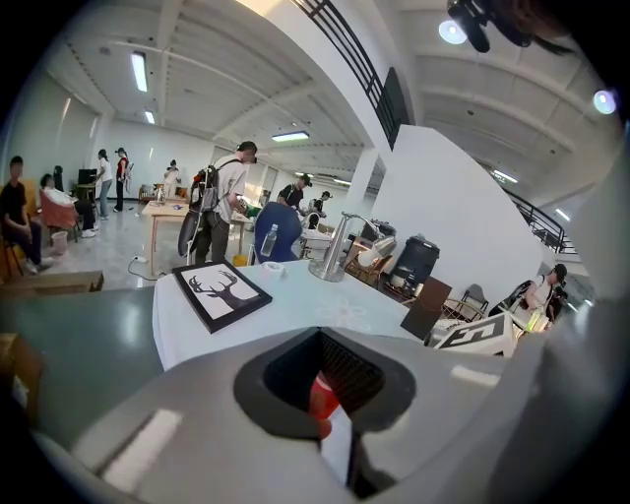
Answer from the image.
**Question:** please estimate depth for the spot at (441, 196)
**Answer:** approximately 234.0 cm

**Question:** What is the direct line distance between the spot at (302, 294) and the spot at (441, 196)?
**Answer:** approximately 342.2 cm

**Question:** Of the spot at (363, 242) and the spot at (266, 291), which lies nearer to the camera?
**Answer:** the spot at (266, 291)

**Question:** I need to know: is the spot at (302, 294) nearer the camera than the spot at (247, 307) is? (Y/N)
**Answer:** N

**Question:** Is the spot at (402, 180) nearer the camera than the spot at (187, 294), or is it the reverse?
**Answer:** the spot at (187, 294)

**Question:** Please determine how far apart the spot at (187, 294) and the spot at (247, 307) are.
**Answer:** approximately 12.0 cm

**Question:** How far off is the spot at (402, 180) from the spot at (266, 291)?
**Answer:** approximately 351.7 cm

